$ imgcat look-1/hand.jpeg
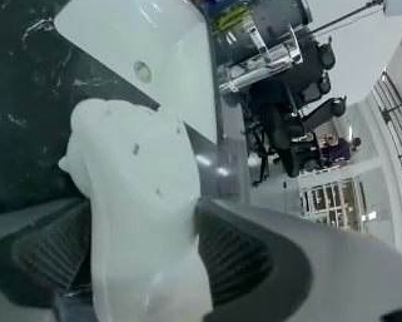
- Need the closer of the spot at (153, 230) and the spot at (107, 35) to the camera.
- The spot at (153, 230)
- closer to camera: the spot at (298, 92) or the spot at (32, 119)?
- The spot at (32, 119)
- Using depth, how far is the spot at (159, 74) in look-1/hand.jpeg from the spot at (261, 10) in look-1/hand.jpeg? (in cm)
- 145.4 centimetres
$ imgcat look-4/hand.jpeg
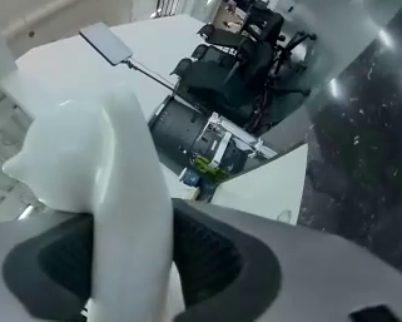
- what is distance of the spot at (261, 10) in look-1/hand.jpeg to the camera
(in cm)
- 117.0 centimetres
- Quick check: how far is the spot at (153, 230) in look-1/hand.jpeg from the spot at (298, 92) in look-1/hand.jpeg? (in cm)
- 217.6 centimetres
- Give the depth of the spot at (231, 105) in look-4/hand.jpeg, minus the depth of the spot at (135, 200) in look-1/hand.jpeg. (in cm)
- 184.5 centimetres
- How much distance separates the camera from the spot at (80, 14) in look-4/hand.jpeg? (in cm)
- 372.0 centimetres
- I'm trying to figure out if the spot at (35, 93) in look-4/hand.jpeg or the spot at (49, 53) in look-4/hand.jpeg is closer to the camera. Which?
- The spot at (35, 93) in look-4/hand.jpeg
